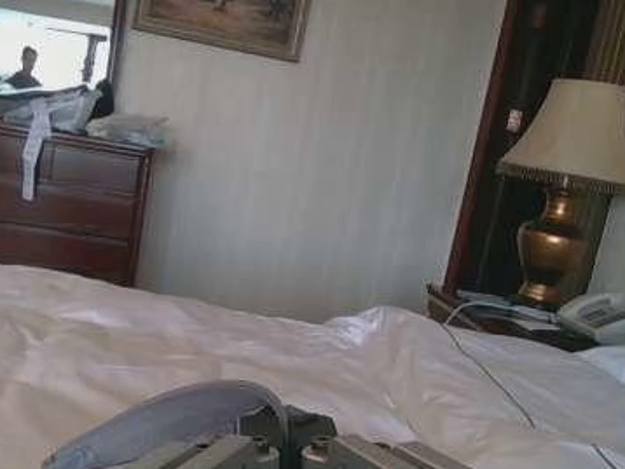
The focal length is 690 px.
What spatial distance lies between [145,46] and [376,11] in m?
1.13

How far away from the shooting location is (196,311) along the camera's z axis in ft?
4.55

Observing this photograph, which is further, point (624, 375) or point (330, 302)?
point (330, 302)

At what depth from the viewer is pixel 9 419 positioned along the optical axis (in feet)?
2.41

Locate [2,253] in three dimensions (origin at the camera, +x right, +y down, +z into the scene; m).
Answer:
(-1.301, 0.079, 2.762)

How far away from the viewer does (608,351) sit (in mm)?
1593

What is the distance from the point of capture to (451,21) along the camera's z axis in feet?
11.51

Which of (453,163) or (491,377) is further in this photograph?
(453,163)

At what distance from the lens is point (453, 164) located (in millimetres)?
3620

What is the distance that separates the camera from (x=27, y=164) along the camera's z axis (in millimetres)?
2702

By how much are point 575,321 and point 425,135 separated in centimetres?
174.9

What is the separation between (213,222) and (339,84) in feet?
3.03

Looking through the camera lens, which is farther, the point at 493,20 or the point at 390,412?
the point at 493,20

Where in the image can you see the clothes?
[164,422]

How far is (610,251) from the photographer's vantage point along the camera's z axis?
240.5 centimetres

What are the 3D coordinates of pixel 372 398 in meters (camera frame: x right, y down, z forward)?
(0.093, 0.257, 1.071)

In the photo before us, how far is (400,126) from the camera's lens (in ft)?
11.61

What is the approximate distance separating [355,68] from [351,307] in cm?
121.4
